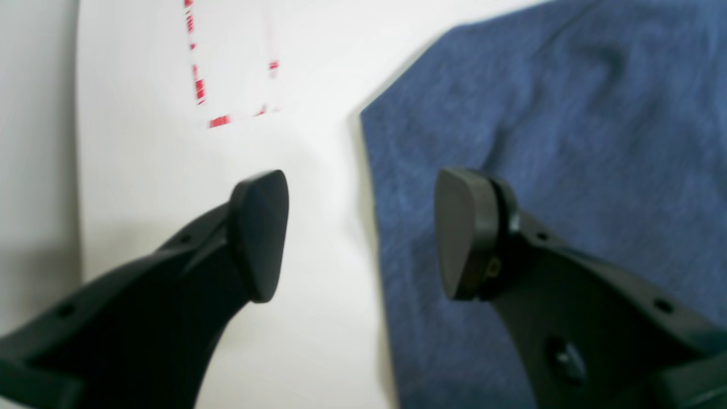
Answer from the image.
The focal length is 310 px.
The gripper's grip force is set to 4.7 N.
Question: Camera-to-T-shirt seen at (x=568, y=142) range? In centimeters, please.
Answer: 20.6 cm

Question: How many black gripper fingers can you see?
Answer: Two gripper fingers.

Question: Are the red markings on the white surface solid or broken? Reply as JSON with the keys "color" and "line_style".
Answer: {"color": "red", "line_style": "broken"}

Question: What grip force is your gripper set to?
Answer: My gripper is set to a grip force of 4.7 N.

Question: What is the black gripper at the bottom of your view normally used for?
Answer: It is normally used for grasping and holding objects.

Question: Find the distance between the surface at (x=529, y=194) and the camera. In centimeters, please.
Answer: 21.0 cm

